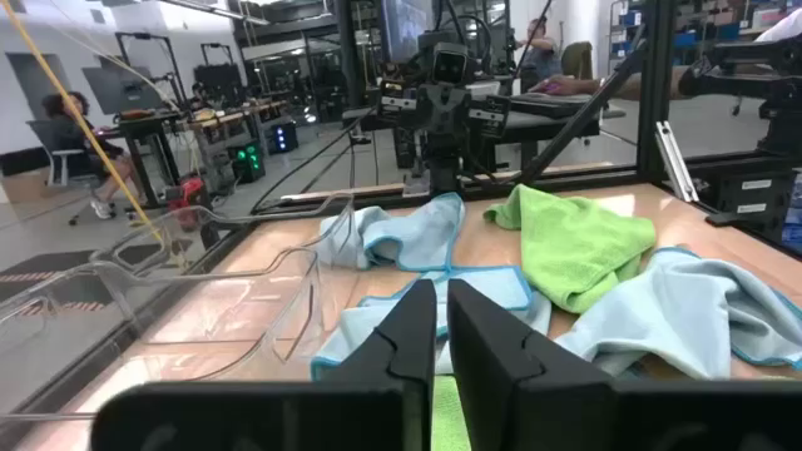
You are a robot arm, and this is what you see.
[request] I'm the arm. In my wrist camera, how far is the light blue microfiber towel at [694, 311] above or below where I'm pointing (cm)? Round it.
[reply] Down: 12 cm
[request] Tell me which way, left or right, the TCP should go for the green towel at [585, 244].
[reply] Right
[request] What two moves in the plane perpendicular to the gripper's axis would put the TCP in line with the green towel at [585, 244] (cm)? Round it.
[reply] Right: 19 cm, down: 12 cm
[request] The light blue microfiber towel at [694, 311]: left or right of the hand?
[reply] Right
